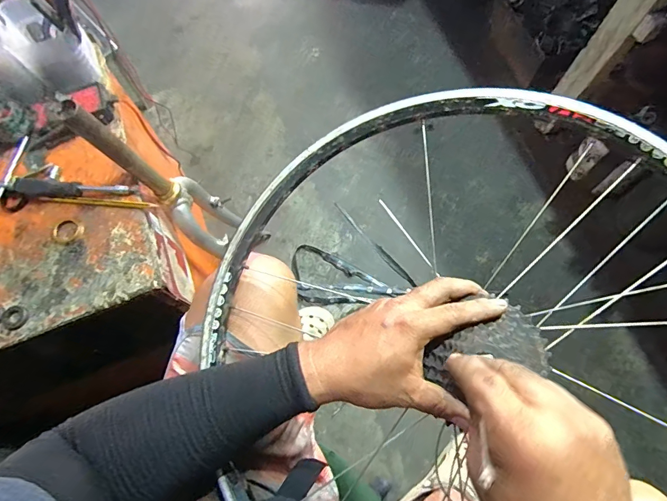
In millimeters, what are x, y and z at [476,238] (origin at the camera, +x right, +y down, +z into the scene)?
(375, -33, 1057)

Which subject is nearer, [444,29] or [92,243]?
[92,243]

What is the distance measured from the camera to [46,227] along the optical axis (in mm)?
569

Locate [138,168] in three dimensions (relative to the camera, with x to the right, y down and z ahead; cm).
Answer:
(-27.2, -11.4, 57.0)

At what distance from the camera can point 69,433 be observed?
1.158 feet

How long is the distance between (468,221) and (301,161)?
0.726m

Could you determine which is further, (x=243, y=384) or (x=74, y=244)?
(x=74, y=244)

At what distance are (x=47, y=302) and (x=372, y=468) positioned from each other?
2.275ft

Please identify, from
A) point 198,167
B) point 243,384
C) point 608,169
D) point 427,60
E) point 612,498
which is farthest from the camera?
point 427,60

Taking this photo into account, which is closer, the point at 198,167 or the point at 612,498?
the point at 612,498

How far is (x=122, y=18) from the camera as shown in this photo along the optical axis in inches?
52.57

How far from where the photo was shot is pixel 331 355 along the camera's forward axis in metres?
0.356

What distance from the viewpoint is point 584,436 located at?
21.7 cm

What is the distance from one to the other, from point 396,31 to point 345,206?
0.653 m

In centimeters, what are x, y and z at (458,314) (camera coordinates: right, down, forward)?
(10.9, 5.6, 35.1)

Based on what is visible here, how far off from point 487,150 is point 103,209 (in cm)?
97.6

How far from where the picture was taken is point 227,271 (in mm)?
455

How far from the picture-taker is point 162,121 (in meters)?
1.196

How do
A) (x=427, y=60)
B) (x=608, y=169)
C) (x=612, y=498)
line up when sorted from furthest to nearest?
(x=427, y=60) > (x=608, y=169) > (x=612, y=498)

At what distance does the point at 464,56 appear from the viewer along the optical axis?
1287 mm

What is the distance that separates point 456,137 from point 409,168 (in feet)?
0.596

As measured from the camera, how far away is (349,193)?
3.613 ft

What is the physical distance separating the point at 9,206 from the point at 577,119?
0.732 meters
